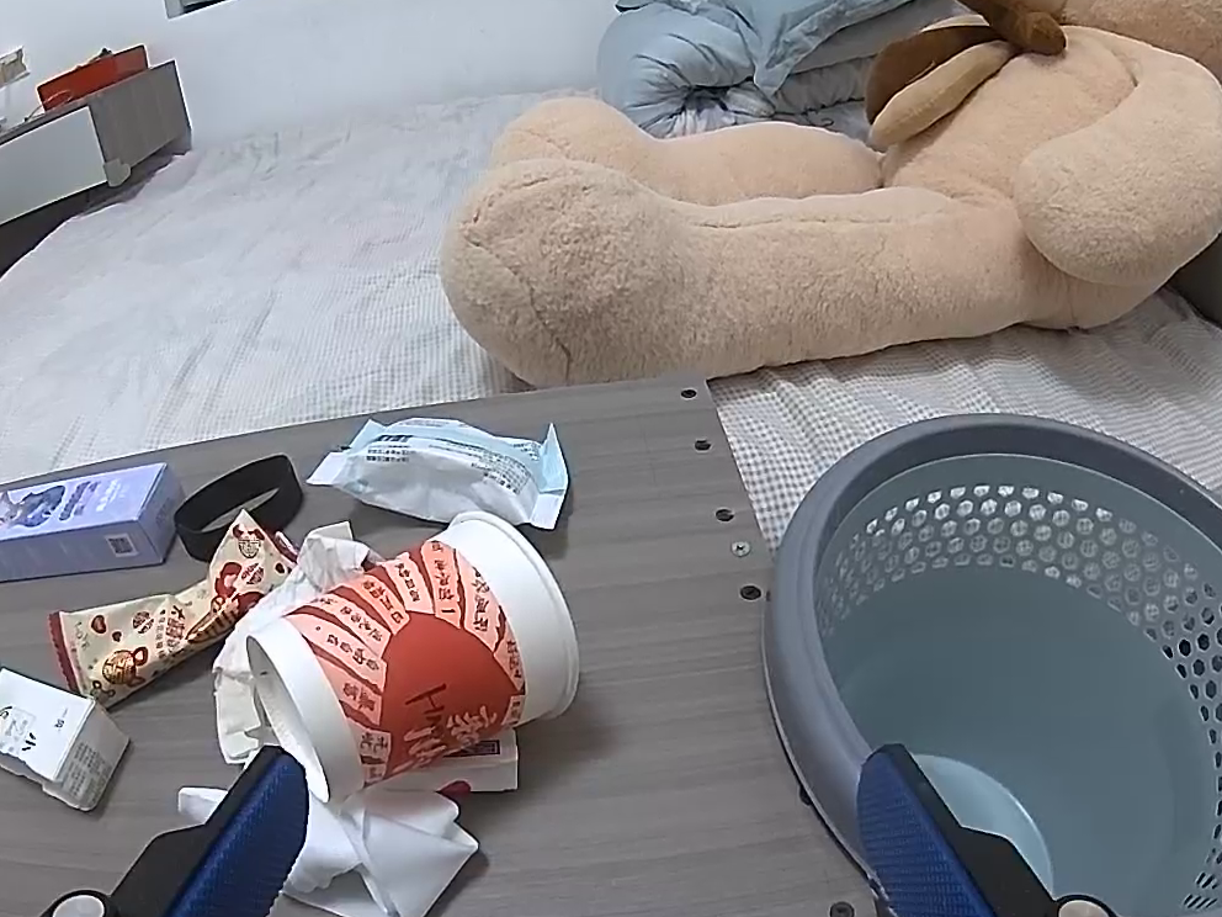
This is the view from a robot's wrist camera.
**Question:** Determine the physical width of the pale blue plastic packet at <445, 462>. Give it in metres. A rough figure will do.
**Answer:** 0.05 metres

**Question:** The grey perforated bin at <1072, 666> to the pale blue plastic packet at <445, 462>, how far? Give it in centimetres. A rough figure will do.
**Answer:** 36 centimetres

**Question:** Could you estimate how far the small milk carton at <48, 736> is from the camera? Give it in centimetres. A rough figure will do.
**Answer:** 23 centimetres

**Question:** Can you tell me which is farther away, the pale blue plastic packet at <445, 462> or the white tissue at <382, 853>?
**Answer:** The pale blue plastic packet

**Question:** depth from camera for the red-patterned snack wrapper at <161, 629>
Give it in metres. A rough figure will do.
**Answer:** 0.28 metres

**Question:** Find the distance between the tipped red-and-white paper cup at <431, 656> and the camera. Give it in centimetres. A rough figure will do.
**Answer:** 20 centimetres

